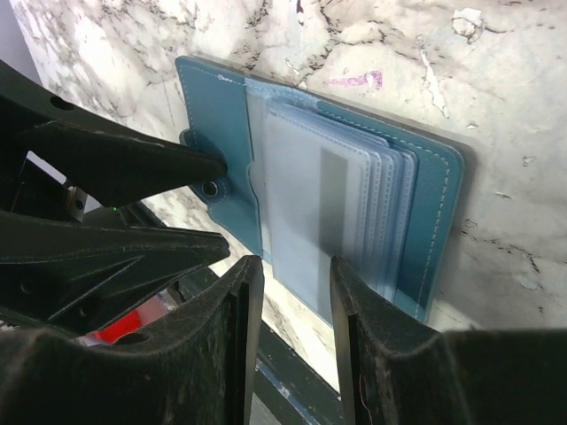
true distance the surface at [72, 397] to the surface at [80, 61] = 39.7 centimeters
deeper of the surface at [105, 173] and the surface at [400, 148] = the surface at [105, 173]
the surface at [80, 61] vs the surface at [72, 397] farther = the surface at [80, 61]
